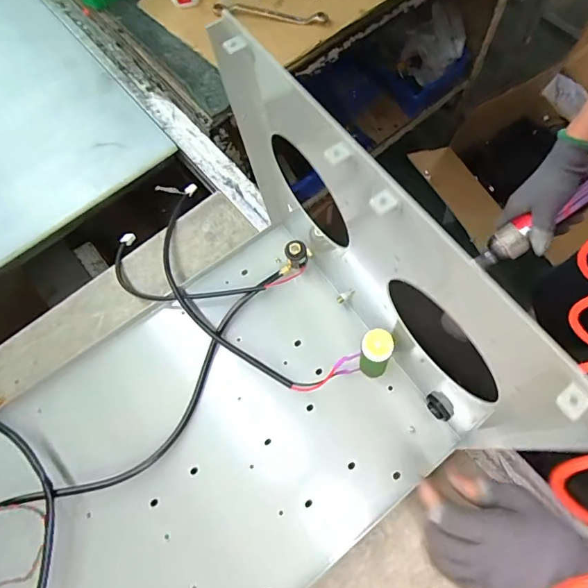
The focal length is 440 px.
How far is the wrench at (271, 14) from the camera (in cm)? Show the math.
Opposite edges: (213, 9), (329, 21)
Actual size across the view ≈ 18.4 cm
Size in pixels = √((329 − 213)² + (21 − 9)²) = 117 px
Distance = focal length × actual size ÷ size in pixels = 440 × 18.4 ÷ 117 = 69.2 cm
